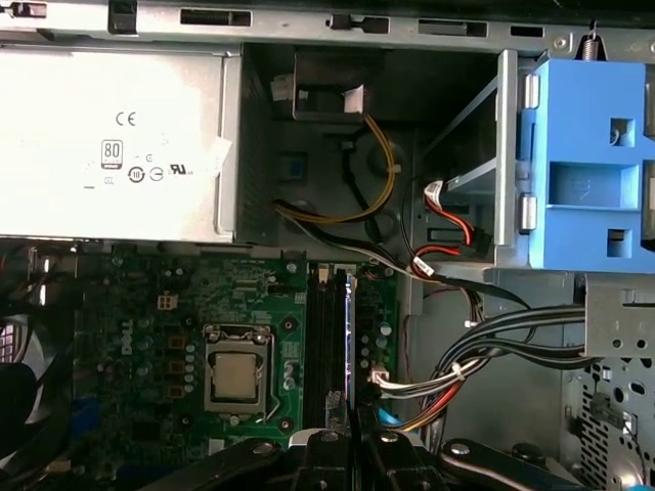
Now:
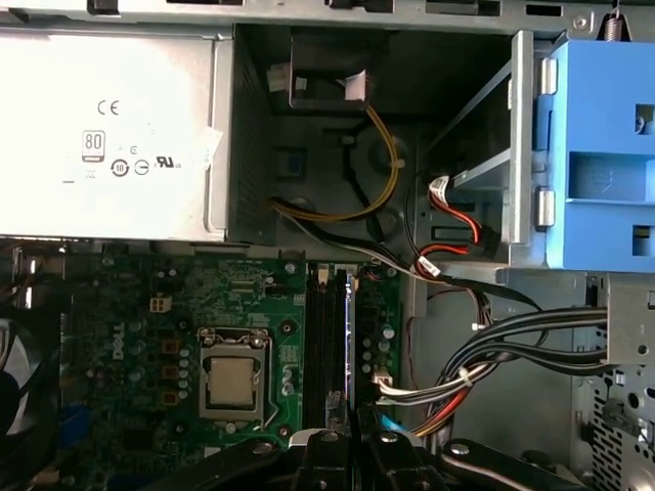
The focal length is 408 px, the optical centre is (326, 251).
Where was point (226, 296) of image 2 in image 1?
[230, 294]
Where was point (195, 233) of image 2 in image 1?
[205, 235]
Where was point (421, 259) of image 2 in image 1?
[415, 259]
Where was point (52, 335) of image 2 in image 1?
[66, 330]
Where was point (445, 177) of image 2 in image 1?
[439, 182]
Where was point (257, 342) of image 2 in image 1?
[260, 338]
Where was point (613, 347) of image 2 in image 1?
[590, 341]
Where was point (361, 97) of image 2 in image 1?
[359, 110]
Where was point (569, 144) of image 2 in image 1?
[549, 154]
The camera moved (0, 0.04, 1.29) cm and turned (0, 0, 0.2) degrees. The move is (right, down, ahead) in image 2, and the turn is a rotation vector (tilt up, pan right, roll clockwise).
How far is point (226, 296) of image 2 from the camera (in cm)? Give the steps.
Same point in image 1: (230, 294)
Lens distortion: small
Without the rotation = (230, 294) rotated by (0, 0, -0.2) degrees = (230, 294)
Disparity in x = 230 - 226 = 4 px, too small to triangulate
Depth by eye: about 29.2 cm
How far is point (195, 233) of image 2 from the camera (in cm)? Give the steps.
Same point in image 1: (205, 235)
Lens distortion: small
Without the rotation = (205, 235) rotated by (0, 0, -0.2) degrees = (205, 235)
Disparity in x = 205 - 195 = 10 px
Pixels from centre = 205 - 326 = -121 px
Depth = (focal length * move right - pixels from centre * move ahead) / disparity = (408 * 0 - (-121) * 1.29) / 10 = (0 - (-156.09)) / 10 = 156.09 / 10 = 15.6 cm
